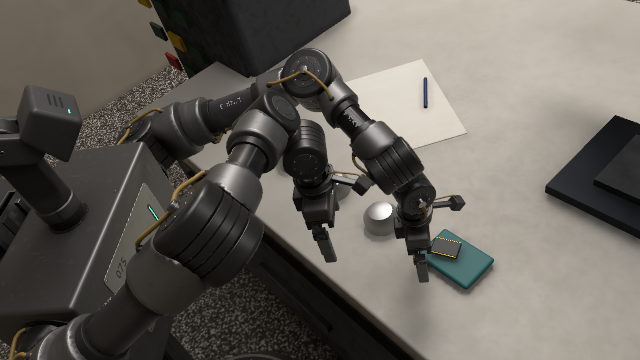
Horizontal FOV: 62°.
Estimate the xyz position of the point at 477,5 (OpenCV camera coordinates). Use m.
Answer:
(0.565, -0.626, 1.903)

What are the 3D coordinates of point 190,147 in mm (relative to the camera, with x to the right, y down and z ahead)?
(-258, -65, 1058)

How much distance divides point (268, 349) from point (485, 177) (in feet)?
3.70

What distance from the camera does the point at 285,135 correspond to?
76.5cm

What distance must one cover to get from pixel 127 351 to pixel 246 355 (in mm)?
1104

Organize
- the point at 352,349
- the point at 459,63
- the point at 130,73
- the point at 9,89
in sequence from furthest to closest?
1. the point at 130,73
2. the point at 9,89
3. the point at 459,63
4. the point at 352,349

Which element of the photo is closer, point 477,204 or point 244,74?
point 477,204

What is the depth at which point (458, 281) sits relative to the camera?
1.14 meters

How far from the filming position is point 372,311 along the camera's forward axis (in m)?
1.16

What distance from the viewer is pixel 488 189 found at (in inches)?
51.81

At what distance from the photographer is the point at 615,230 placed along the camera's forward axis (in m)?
1.16

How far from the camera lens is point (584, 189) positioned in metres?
1.21

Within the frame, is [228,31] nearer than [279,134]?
No

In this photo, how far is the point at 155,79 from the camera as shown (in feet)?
11.92

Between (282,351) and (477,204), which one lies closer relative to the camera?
(477,204)

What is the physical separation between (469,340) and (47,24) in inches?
119.86

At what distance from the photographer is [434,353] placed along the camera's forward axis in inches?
41.78

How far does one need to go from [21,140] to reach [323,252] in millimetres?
495

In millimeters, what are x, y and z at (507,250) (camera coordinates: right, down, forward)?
(419, 158, 1185)

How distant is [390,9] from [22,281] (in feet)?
5.35

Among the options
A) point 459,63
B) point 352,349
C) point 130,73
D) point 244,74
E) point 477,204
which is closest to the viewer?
point 477,204

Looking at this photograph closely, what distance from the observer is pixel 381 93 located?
1.67 meters

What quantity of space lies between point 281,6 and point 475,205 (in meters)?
1.00
